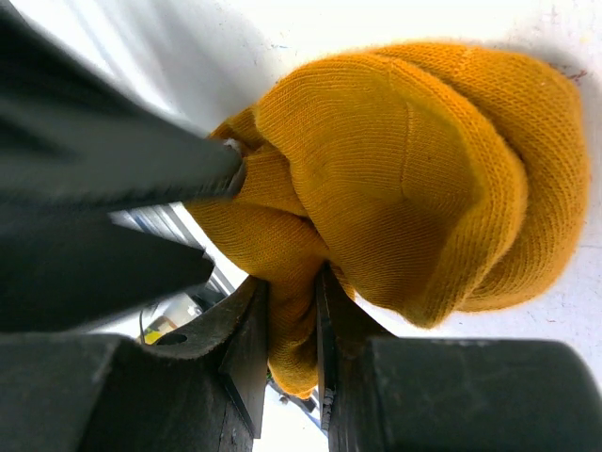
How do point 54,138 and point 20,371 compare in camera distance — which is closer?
point 20,371

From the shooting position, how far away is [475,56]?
0.062 m

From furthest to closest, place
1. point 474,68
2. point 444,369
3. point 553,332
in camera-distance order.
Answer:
point 553,332, point 474,68, point 444,369

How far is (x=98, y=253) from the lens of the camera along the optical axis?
4.34 inches

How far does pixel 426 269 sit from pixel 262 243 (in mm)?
50

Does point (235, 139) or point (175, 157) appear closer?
point (175, 157)

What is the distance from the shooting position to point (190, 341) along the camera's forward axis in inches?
2.84

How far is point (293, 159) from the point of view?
3.98 inches

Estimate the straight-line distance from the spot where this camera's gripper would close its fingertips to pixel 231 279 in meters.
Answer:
0.141

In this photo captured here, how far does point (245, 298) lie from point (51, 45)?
0.247 ft

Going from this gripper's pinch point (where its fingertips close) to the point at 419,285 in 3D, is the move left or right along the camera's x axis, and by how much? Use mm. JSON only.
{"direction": "right", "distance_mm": 35}

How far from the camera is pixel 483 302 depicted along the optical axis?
85 millimetres

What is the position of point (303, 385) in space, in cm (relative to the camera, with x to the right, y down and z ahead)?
(-0.2, 5.9, 13.4)

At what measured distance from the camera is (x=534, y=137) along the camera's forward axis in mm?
61

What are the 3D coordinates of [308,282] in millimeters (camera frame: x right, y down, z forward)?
(0, 20, 125)

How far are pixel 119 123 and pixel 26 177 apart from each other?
0.023 metres

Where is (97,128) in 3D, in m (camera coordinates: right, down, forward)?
(-0.045, -0.020, 0.078)

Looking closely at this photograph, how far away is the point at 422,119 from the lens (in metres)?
0.072

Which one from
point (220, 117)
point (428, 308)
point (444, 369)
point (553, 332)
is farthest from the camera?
point (220, 117)

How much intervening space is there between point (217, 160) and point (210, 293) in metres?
0.258

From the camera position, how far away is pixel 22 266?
9.8 cm

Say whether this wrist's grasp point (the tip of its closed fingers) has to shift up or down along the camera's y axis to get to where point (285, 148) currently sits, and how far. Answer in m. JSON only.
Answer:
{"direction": "up", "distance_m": 0.039}

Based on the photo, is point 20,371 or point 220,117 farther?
point 220,117

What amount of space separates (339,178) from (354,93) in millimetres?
27

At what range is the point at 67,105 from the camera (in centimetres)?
7.9

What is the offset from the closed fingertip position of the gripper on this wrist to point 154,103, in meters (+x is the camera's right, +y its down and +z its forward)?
(-0.062, -0.072, 0.012)
